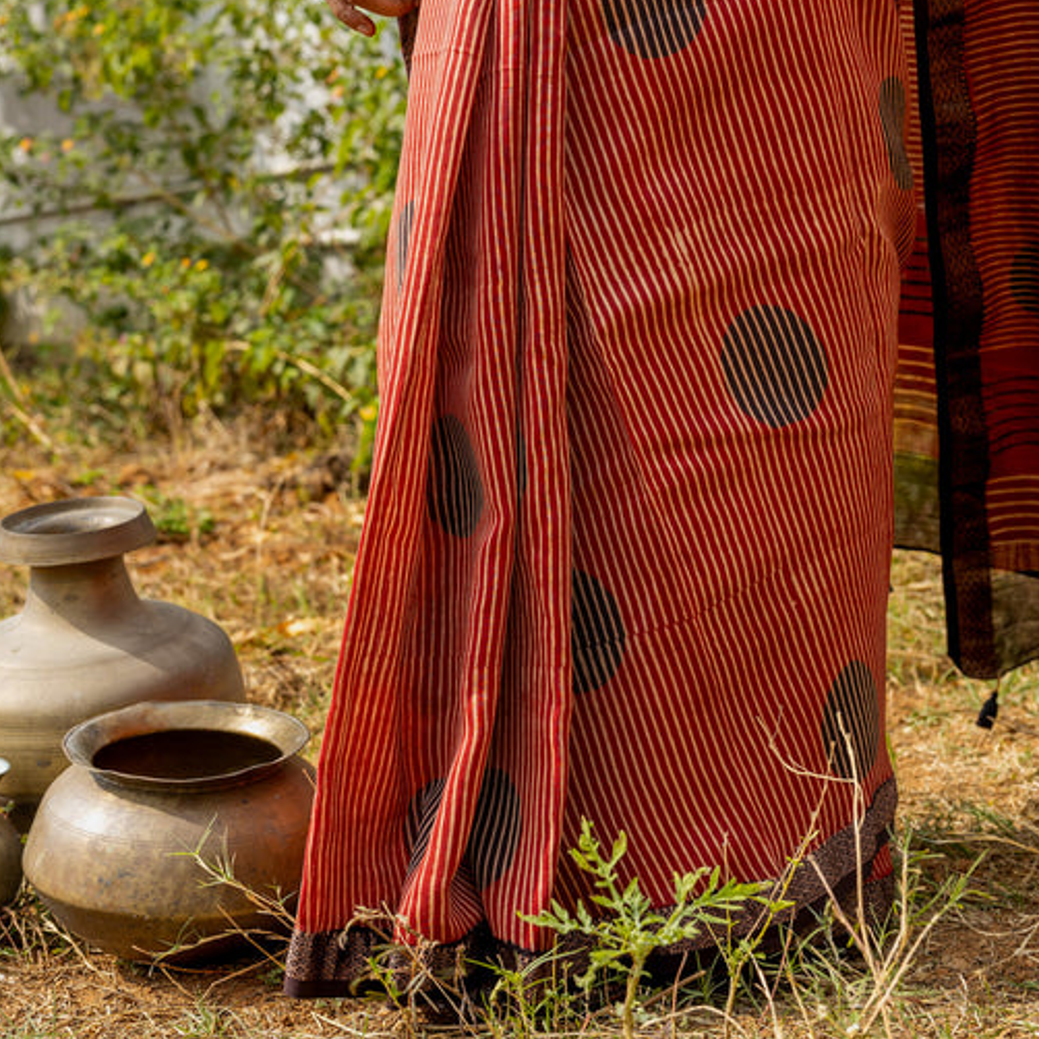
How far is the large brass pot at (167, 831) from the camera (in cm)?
171.9
